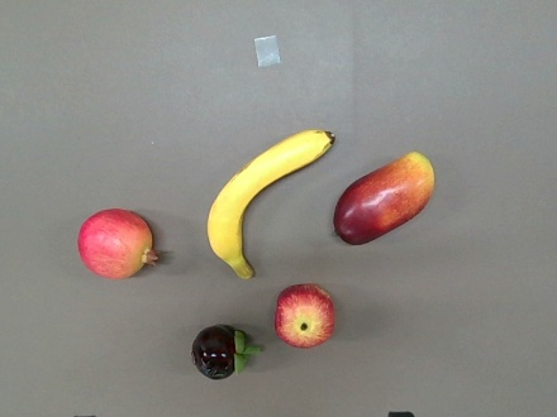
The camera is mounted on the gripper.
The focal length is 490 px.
What's the apple's width? (in cm) No need to be exact.
6
How far is the apple from me, looking through this camera? (in cm) No need to be exact.
53
